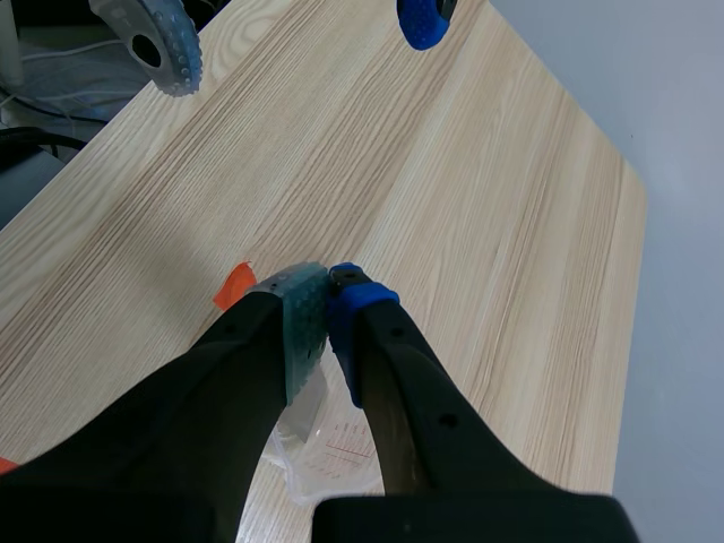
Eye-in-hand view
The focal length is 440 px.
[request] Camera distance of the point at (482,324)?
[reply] 435 millimeters
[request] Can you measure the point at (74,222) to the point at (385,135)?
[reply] 269 millimeters
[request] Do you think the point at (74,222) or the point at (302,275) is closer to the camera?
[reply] The point at (302,275)
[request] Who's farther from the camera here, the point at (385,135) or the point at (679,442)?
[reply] The point at (679,442)
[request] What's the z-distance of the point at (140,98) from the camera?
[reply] 311 millimeters
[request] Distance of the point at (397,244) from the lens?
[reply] 402 millimeters
